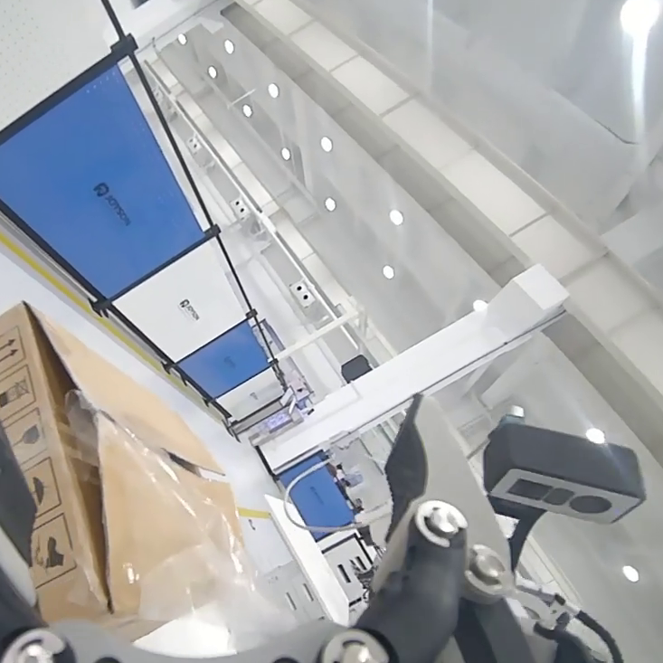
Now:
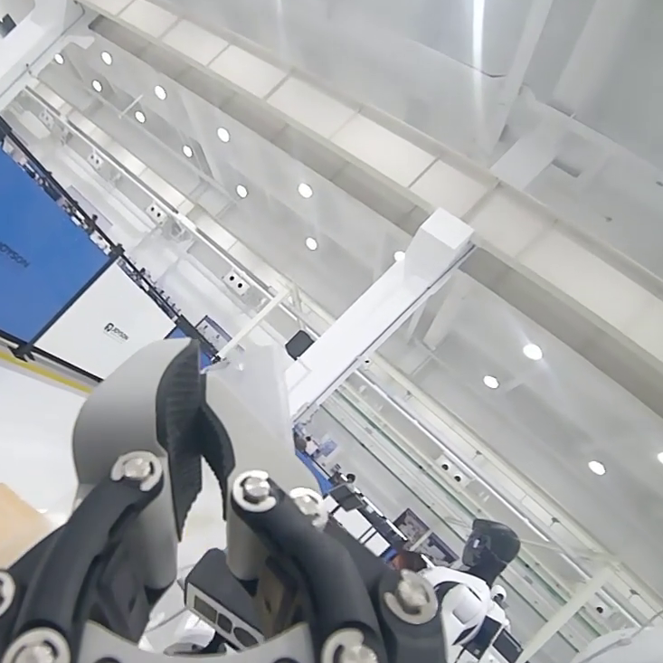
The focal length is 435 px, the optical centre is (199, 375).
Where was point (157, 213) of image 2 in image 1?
[241, 209]
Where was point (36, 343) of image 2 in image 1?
[114, 301]
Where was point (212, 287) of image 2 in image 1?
[277, 292]
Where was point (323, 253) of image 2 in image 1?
[398, 284]
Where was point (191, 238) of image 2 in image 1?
[268, 240]
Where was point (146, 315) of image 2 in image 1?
[220, 301]
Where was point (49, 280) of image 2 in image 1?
[143, 244]
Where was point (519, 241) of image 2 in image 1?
[613, 318]
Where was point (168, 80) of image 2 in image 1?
[286, 79]
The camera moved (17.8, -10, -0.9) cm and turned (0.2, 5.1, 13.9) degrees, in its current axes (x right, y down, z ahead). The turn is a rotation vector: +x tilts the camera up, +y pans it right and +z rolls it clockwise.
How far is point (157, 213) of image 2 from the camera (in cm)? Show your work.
In image 1: (241, 209)
Lens distortion: small
With the camera's turn undone = (241, 209) rotated by (-0.2, -5.1, -13.9) degrees = (162, 210)
Shift in x = 162 - 157 = 5 px, too small to triangulate
Depth ~ 827.5 cm
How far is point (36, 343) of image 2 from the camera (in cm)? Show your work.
In image 1: (114, 301)
Lens distortion: small
With the camera's turn undone = (114, 301) rotated by (-0.2, -5.1, -13.9) degrees = (58, 329)
Shift in x = 58 - 36 = 22 px
Pixels from centre = 58 - 199 = -141 px
Depth = (focal length * move right - pixels from centre * move ahead) / shift = (435 * 17.8 - (-141) * (-0.9)) / 22 = (7743 - 126.9) / 22 = 7616.1 / 22 = 346.2 cm
